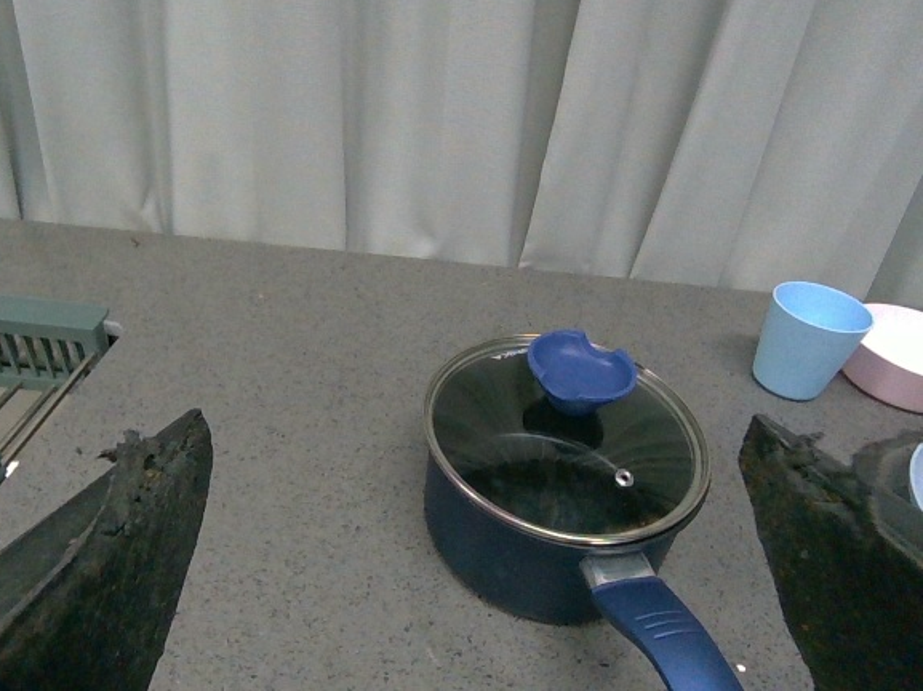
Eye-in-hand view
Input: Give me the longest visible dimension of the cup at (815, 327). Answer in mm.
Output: 104 mm
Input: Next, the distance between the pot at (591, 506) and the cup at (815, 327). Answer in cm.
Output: 30.6 cm
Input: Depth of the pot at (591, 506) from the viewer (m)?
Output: 0.334 m
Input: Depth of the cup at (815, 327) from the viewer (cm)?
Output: 51.1 cm
